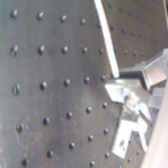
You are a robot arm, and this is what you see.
Would you say the spot at pixel (125, 54) is behind the spot at pixel (70, 65), depth-wise, from the camera's view? (Y/N)
Answer: Y
Find the depth of the spot at pixel (156, 85).
Answer: 26 cm
Which is nearer to the camera, would you say: the spot at pixel (28, 24) or the spot at pixel (129, 55)?
Answer: the spot at pixel (28, 24)
what is distance of the spot at pixel (53, 59) to the camera
Answer: 13 cm
Need depth of the spot at pixel (42, 29) from the camera.
Answer: 12 cm
Tell me the distance between the spot at pixel (156, 85) and the spot at pixel (125, 54).
Answer: 12 cm
Any idea how far the spot at pixel (129, 55) is from the spot at pixel (53, 59)?
Answer: 12 cm
